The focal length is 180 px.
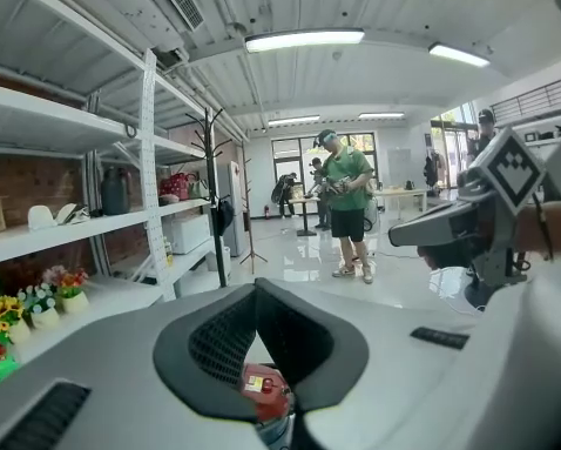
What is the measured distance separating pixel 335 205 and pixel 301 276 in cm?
93.9

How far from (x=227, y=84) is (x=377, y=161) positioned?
4.65m

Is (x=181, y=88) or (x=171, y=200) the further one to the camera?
(x=181, y=88)

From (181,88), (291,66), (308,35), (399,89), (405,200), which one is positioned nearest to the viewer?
(308,35)

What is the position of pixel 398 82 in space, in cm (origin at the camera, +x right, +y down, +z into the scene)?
(251.9, -271.0, 262.7)

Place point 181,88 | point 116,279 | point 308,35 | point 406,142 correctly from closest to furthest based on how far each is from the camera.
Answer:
point 116,279
point 308,35
point 181,88
point 406,142

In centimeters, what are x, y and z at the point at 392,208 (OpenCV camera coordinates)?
(344.1, -41.2, 511.4)

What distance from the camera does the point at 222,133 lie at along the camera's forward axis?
149.24 inches

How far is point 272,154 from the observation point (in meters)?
4.64

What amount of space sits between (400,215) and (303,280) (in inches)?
161.54

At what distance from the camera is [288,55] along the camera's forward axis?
1825mm

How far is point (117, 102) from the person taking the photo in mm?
796

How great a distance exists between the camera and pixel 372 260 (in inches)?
93.20

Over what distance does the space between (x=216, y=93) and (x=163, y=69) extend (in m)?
1.48

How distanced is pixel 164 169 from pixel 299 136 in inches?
154.44

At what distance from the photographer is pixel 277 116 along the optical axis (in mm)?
3950

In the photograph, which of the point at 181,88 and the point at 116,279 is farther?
the point at 181,88

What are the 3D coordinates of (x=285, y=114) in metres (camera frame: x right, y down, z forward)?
(0.199, -2.707, 3.884)

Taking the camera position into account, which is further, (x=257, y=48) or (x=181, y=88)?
(x=181, y=88)

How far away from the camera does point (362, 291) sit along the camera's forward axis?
68.37 inches

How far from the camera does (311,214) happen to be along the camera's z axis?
17.959 feet

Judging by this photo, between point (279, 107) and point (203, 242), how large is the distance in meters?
3.25

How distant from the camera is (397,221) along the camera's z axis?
162.14 inches
